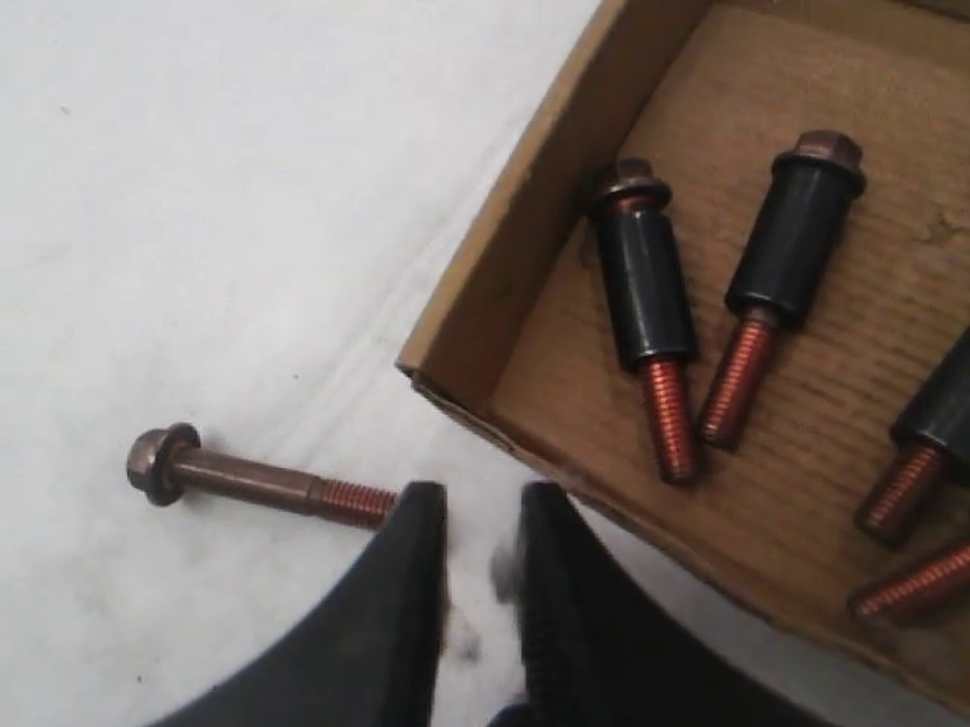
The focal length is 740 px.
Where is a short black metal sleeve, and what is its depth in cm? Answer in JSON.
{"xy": [796, 230], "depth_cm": 16.2}
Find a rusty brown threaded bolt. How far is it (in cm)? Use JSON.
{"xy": [170, 462], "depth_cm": 17.7}
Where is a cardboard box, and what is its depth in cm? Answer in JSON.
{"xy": [702, 87], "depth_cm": 19.5}
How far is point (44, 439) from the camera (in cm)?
20.1
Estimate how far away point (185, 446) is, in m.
0.181
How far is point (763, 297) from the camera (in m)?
0.160
